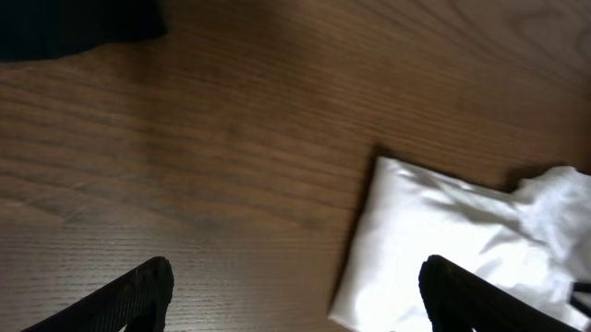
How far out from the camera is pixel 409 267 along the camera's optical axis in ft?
0.901

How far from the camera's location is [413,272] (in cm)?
27.6

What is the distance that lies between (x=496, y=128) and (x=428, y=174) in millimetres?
124

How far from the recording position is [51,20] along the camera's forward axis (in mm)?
159

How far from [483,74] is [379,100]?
148mm

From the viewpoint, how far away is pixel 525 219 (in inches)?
13.31

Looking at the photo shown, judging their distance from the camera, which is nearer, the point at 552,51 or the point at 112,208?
the point at 112,208

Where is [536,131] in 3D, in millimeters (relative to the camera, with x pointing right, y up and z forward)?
(299, 44, 372)

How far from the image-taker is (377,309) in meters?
0.264

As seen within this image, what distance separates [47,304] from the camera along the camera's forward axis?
182 mm

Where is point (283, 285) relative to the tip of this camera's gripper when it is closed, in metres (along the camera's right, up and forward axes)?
(-0.011, -0.063, 0.149)

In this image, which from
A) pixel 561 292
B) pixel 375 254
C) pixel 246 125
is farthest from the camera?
pixel 561 292

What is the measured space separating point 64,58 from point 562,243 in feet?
1.770

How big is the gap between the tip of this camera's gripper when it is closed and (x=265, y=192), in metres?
0.142

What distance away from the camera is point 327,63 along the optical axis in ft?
0.826

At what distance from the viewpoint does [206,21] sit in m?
0.212

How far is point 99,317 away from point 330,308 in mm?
232

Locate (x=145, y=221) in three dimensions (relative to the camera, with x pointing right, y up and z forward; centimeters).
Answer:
(-10.3, -3.7, 20.2)

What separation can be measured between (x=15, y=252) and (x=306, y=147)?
199 millimetres

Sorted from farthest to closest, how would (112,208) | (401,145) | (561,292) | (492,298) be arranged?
(561,292) → (401,145) → (112,208) → (492,298)

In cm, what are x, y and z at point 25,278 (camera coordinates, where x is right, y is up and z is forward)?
(-16.3, -6.7, 17.7)

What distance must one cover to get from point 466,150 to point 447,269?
0.283 metres

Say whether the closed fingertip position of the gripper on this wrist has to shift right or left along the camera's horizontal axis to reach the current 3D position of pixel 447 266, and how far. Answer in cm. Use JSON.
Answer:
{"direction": "right", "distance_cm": 4.2}

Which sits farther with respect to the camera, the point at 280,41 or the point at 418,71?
the point at 418,71

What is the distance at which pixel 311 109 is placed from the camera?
248 mm

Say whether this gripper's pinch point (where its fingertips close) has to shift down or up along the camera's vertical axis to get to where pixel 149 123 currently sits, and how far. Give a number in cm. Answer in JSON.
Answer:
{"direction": "up", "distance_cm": 6.3}

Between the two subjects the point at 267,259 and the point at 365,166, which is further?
the point at 365,166
